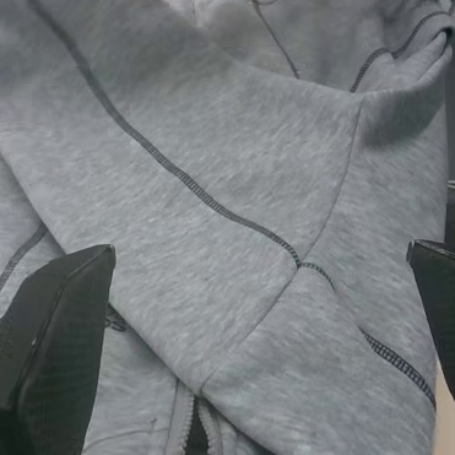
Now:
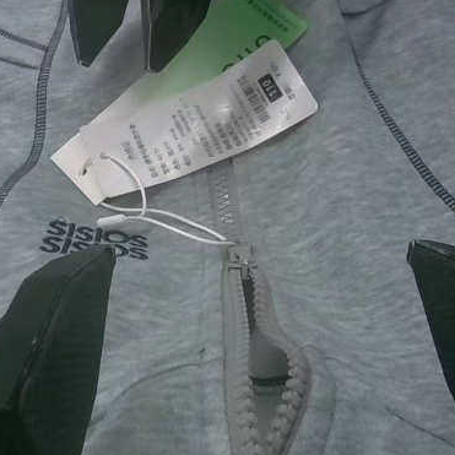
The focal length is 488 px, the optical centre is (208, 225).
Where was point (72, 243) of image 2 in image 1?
hidden
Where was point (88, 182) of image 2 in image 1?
hidden
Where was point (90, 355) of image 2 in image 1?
on the gripper
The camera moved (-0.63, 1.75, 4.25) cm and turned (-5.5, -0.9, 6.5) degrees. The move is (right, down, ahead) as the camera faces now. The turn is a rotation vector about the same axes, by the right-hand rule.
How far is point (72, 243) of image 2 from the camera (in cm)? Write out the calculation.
Same point in image 1: hidden, so can't triangulate
Depth by eye ≈ 18.1 cm
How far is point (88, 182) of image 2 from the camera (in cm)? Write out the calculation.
Same point in image 1: hidden, so can't triangulate
Depth by eye ≈ 20.0 cm
